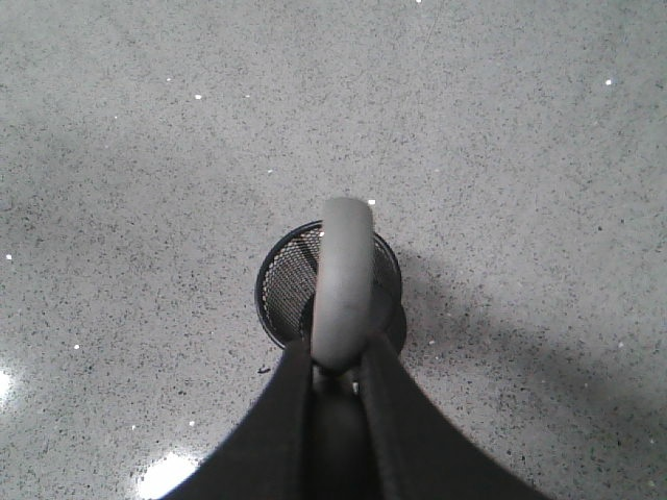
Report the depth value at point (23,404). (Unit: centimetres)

41.0 cm.

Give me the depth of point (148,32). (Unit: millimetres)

571 mm.

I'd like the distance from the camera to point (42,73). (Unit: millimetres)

575 mm.

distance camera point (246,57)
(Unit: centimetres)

52.7 cm.

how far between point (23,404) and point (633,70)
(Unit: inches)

22.4 in.

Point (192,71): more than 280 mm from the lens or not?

Yes.

